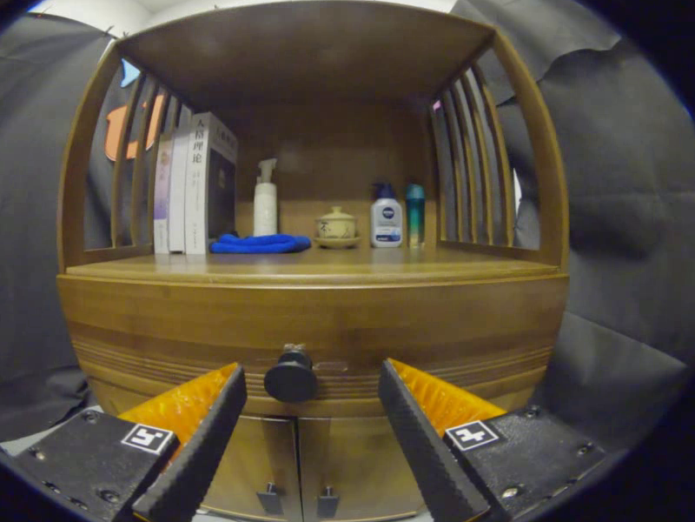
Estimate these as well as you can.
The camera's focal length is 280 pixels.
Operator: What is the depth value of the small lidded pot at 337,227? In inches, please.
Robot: ~19.0 in
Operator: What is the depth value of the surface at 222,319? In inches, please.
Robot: ~8.1 in
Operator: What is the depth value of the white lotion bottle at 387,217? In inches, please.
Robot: ~20.5 in
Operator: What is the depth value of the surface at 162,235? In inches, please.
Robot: ~15.2 in
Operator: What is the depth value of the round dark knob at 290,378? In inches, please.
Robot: ~6.9 in
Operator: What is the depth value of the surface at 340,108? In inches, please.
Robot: ~20.4 in
